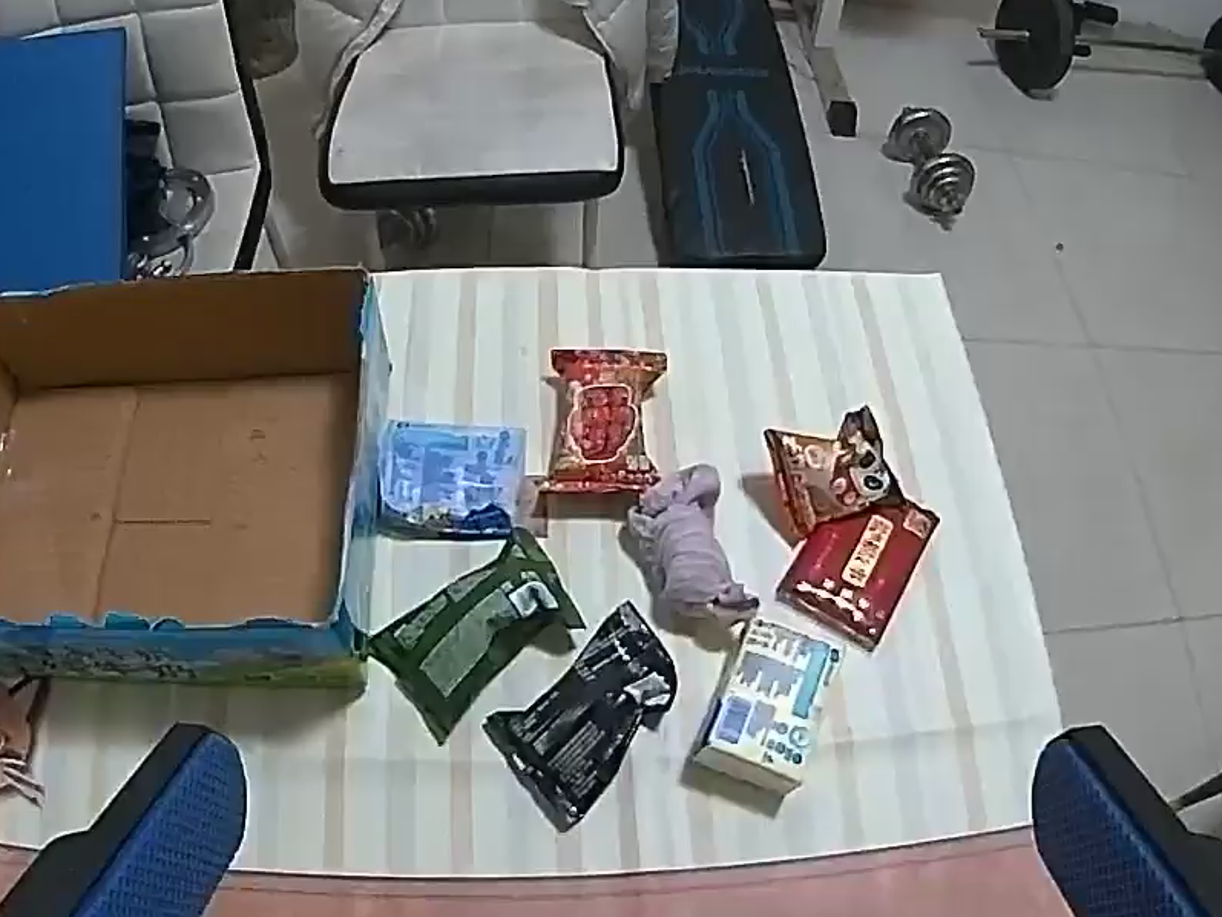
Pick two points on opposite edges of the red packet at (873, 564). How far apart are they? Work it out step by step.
Real size: about 7.4 cm
Endpoints: (809, 531), (908, 583)
Size in pixels = sqrt((908 - 809)^2 + (583 - 531)^2) = 112 px
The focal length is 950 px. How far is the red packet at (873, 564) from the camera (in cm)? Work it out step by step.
Distance from the camera = focal length * real size / size in pixels = 950 * 7.4 / 112 = 62.8 cm
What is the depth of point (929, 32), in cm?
208.5
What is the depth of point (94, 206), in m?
0.952
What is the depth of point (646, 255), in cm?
161.1
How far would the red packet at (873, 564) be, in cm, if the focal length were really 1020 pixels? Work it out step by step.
Distance from the camera = focal length * real size / size in pixels = 1020 * 7.4 / 112 = 67.4 cm
